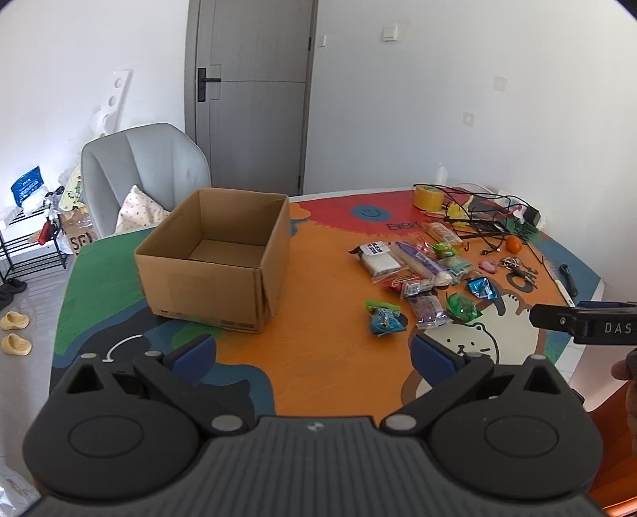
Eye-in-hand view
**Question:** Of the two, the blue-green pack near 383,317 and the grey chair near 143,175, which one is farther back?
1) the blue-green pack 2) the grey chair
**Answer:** 2

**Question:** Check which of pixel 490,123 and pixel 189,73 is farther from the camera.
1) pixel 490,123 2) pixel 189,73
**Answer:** 2

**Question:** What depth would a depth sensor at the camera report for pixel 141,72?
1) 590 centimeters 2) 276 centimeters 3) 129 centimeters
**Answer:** 3

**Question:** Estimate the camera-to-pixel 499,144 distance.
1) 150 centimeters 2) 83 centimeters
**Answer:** 2

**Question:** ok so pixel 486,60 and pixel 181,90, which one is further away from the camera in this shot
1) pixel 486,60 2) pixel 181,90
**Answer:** 2

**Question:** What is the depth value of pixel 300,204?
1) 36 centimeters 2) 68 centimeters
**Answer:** 2

